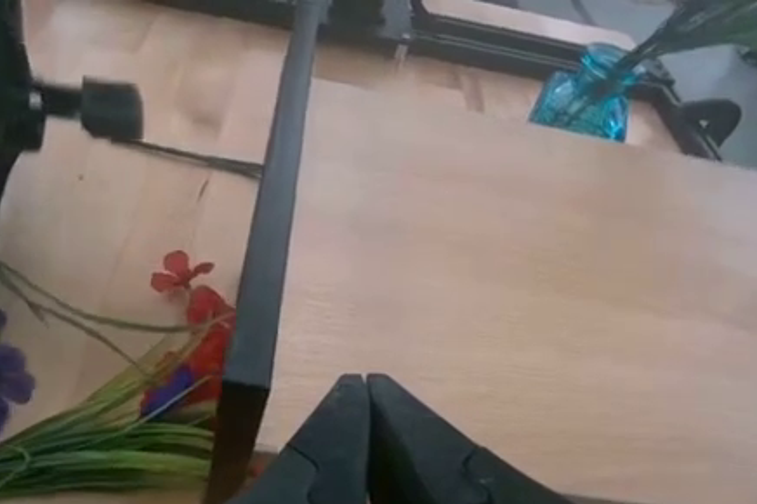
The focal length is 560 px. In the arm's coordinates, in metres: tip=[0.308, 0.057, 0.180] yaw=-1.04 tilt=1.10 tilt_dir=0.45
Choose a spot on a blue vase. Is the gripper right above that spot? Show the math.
Blue vase: pixel (585, 110)
Going straight down, the gripper lands at: (319, 499)
Error right in the picture ~ 0.212 m
Error up in the picture ~ 0.332 m
Picture right, in the arm's axes = (cos(yaw), sin(yaw)) = (cos(-1.04), sin(-1.04)) = (0.506, -0.862)
Picture up, in the arm's axes = (-sin(yaw), cos(yaw)) = (0.862, 0.506)
Move = error right * picture right + error up * picture up = 0.212 * (0.506, -0.862) + 0.332 * (0.862, 0.506) = (0.393, -0.015) m
Target = tip + move = (0.308, 0.057) + (0.393, -0.015) = (0.701, 0.042) m
Length of the move = sqrt(0.393**2 + (-0.015)**2) = 0.393 m
Lined up (within 0.02 m)? 0.393 >= 0.02, so no
